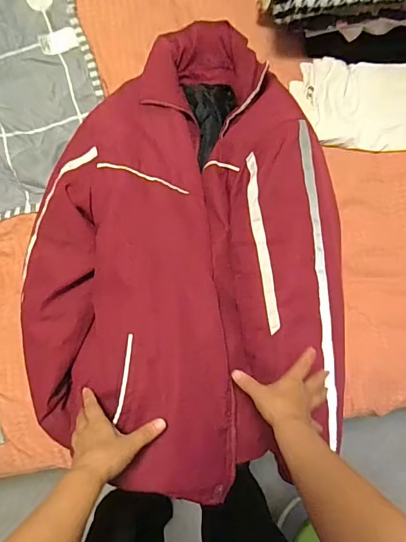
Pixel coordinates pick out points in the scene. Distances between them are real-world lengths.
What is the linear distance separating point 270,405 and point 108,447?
0.209 m

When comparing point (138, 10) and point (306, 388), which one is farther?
point (138, 10)

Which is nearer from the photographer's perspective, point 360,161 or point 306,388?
point 306,388

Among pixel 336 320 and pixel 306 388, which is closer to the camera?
pixel 306 388

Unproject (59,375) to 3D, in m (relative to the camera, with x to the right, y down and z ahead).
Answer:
(-0.219, 0.161, 0.647)

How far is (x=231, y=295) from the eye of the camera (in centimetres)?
66.8

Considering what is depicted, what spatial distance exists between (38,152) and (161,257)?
349 mm

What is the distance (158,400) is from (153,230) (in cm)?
25.1

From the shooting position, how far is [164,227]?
64.6cm

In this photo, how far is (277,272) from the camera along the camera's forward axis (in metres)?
0.655

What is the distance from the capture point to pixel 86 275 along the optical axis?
2.073 feet

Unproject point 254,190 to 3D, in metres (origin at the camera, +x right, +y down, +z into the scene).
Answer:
(0.082, -0.128, 0.664)

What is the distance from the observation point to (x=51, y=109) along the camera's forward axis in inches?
31.38

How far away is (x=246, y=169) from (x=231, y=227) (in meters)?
0.103

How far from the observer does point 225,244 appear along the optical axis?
681 millimetres

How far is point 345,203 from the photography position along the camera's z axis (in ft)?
2.546

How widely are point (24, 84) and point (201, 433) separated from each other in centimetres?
69.8

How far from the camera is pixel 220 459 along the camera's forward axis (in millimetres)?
641

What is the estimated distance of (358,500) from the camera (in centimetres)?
38.6

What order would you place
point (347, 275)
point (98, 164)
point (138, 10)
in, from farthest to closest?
point (138, 10), point (347, 275), point (98, 164)

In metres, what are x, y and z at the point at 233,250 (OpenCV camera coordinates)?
(0.051, -0.033, 0.672)

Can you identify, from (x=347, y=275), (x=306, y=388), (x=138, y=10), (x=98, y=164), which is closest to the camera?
(x=306, y=388)

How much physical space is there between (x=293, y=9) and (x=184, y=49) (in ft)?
0.667
